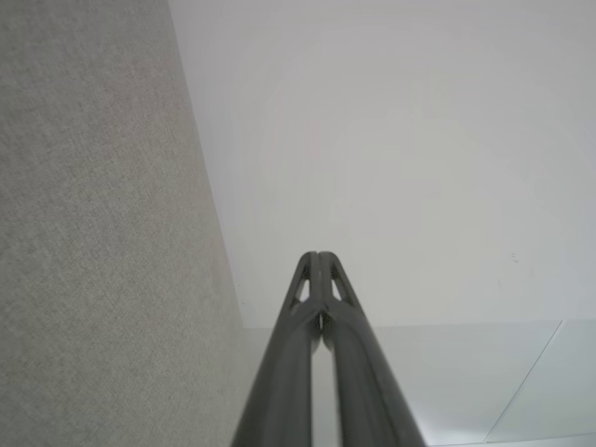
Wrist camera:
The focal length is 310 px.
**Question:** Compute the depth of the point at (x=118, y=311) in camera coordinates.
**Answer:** Depth: 223 mm.

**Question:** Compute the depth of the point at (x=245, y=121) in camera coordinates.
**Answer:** Depth: 565 mm.

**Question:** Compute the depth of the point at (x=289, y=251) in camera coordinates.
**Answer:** Depth: 734 mm.

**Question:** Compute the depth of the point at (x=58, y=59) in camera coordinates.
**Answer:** Depth: 175 mm.

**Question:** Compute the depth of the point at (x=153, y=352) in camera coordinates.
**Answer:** Depth: 265 mm.

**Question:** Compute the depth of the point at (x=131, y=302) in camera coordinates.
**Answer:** Depth: 236 mm.

